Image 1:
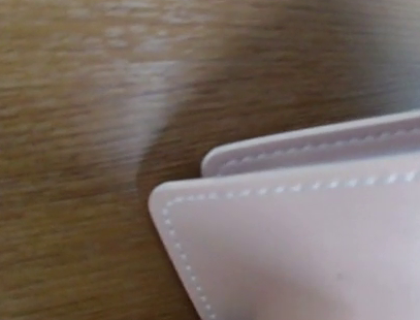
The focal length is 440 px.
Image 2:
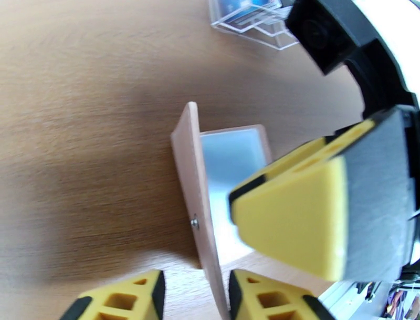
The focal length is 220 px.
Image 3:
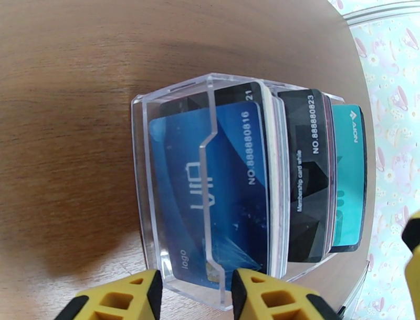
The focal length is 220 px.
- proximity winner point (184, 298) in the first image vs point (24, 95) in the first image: Point (24, 95) in the first image.
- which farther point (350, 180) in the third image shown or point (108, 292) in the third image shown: Point (350, 180) in the third image shown.
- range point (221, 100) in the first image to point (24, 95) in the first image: 37 millimetres.
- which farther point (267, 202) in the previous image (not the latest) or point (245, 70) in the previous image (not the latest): Point (245, 70) in the previous image (not the latest).
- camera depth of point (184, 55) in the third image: 123 millimetres.
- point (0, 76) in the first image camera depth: 67 millimetres.
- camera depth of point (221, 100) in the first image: 84 millimetres.
